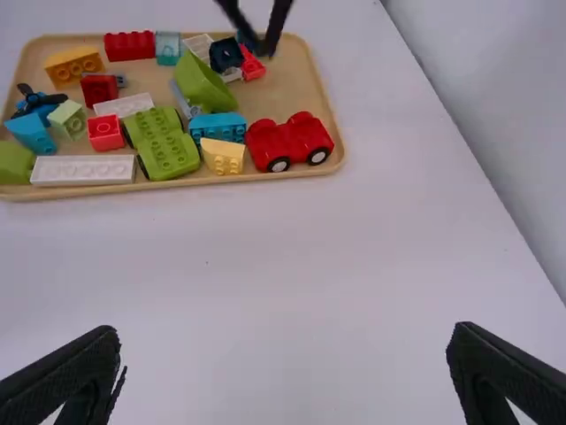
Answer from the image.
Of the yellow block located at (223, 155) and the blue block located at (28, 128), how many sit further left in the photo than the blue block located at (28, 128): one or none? none
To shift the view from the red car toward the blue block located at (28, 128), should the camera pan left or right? left
